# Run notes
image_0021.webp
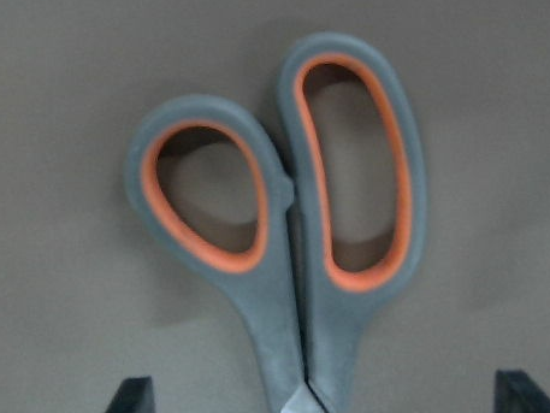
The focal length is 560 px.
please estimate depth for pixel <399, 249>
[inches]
6.2
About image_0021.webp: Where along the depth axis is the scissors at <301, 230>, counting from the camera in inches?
6.2
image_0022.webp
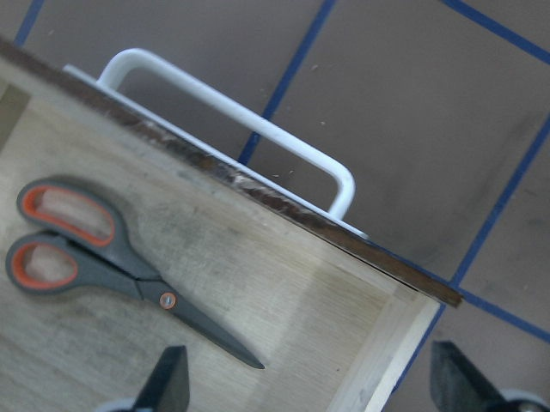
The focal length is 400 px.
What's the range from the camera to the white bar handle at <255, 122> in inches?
9.6
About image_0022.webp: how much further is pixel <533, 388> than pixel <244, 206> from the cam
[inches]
6.1
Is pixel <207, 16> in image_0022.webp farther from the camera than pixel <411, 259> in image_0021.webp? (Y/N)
Y
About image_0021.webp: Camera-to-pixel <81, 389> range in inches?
6.7
